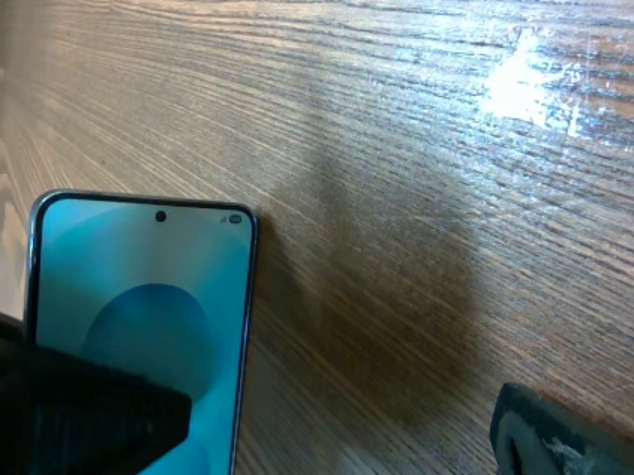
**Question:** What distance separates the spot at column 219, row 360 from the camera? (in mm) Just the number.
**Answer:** 152

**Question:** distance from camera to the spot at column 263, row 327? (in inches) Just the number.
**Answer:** 6.4

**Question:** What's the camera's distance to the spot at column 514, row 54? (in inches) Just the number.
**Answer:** 4.1

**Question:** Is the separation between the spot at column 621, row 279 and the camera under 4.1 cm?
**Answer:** No

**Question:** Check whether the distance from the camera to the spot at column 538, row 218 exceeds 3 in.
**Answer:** Yes

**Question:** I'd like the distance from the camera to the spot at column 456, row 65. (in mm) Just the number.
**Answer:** 114

